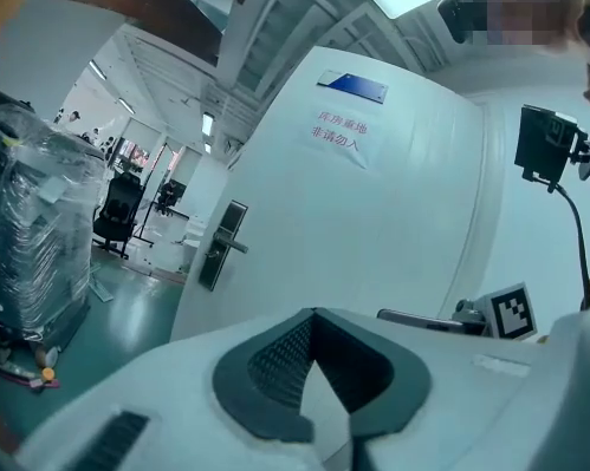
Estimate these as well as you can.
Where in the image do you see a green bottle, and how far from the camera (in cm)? No green bottle in view, so I can't say.
Please identify which of the lock plate and pixel (242, 95) is nearest the camera. Reply in plain English. Pretty sure it's the lock plate.
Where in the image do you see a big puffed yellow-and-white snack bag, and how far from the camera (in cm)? The camera can't see the big puffed yellow-and-white snack bag from here.
